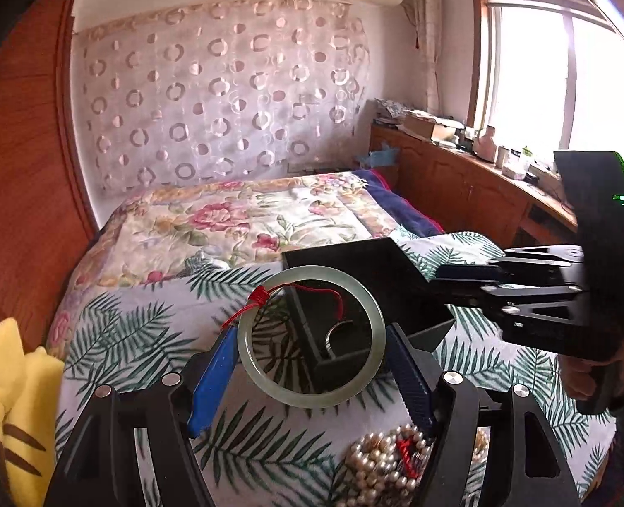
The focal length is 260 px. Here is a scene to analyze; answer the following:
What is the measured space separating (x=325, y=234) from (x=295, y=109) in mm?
1356

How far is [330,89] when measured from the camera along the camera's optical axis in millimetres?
1704

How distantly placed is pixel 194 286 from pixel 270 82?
183.2 cm

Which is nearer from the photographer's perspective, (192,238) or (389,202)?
(192,238)

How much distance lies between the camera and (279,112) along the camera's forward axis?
1.728m

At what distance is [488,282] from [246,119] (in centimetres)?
194.4

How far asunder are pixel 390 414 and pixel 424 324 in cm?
9.6

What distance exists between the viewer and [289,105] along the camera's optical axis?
171.2 centimetres

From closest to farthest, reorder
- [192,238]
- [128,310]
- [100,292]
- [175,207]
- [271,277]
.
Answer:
[271,277]
[128,310]
[100,292]
[192,238]
[175,207]

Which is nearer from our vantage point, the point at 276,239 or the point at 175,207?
the point at 276,239

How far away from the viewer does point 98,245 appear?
75.2 cm

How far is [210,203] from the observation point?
110.6 centimetres

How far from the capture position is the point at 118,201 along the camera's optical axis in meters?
1.599

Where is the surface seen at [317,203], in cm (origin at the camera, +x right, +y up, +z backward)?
(2.5, 22.1, -112.3)

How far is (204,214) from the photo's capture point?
3.327 feet

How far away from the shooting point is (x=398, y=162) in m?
1.781

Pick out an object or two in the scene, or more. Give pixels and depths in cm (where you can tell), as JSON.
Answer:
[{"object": "silver ring", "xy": [337, 333]}, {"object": "palm-leaf bedspread", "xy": [147, 333], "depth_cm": 22.3}, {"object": "black box", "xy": [354, 266], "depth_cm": 27.8}]

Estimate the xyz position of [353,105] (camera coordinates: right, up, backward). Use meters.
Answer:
(0.338, 1.230, -1.837)
